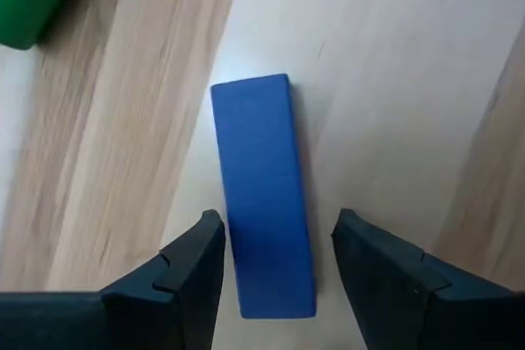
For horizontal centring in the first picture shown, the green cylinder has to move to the right.
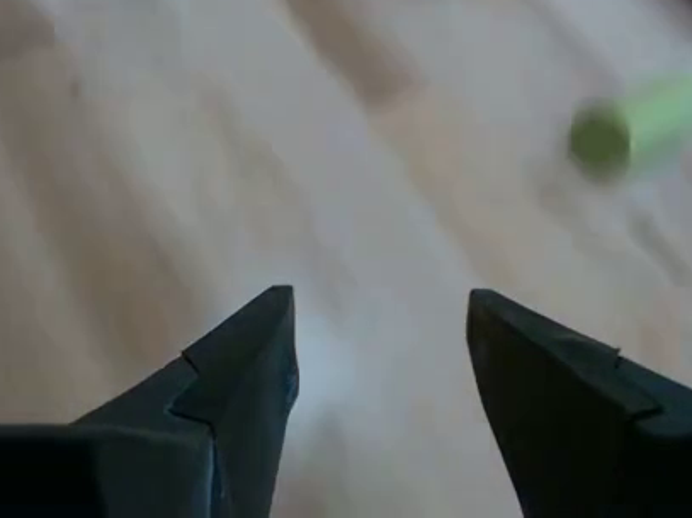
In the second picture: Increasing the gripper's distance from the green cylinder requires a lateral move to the left.
